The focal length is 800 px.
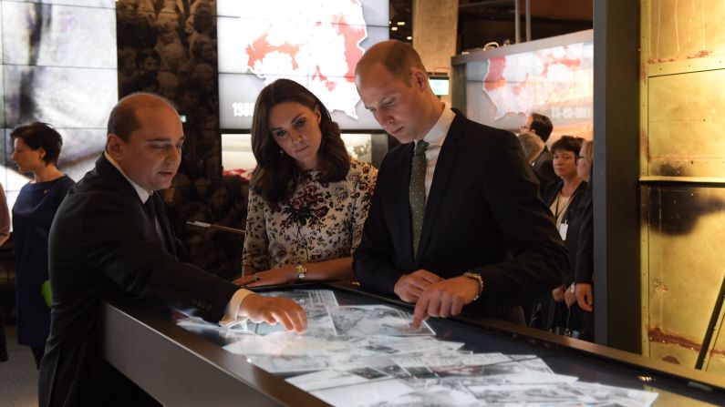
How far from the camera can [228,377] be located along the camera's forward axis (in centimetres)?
149

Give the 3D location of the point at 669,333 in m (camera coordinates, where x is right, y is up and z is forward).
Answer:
(1.52, -0.65, 3.97)

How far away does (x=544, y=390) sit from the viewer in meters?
1.40

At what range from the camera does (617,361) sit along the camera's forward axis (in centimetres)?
154

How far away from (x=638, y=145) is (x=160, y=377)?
2.93m

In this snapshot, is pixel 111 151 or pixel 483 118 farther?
pixel 483 118

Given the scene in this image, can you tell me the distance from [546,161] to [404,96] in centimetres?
391

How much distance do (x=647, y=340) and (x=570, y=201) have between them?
50.9 inches

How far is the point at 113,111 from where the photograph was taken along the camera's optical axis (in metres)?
2.29

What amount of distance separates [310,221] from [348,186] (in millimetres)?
197

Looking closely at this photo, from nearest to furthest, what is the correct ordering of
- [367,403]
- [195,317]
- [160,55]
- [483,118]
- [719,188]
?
1. [367,403]
2. [195,317]
3. [719,188]
4. [160,55]
5. [483,118]

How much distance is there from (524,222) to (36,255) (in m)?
3.64

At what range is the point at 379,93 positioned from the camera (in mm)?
2309

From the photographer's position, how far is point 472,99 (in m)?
9.02

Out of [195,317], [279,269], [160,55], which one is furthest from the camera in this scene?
[160,55]

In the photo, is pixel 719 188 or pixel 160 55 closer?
pixel 719 188

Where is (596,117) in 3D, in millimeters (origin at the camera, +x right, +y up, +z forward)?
(1165, 426, 3982)

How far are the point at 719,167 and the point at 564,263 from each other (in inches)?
74.8

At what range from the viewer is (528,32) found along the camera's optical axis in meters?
8.45

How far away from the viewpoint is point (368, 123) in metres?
8.34

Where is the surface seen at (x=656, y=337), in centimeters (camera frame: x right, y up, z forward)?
(148, -67, 403)

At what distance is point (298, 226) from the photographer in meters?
2.97

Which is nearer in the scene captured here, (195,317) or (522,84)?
(195,317)
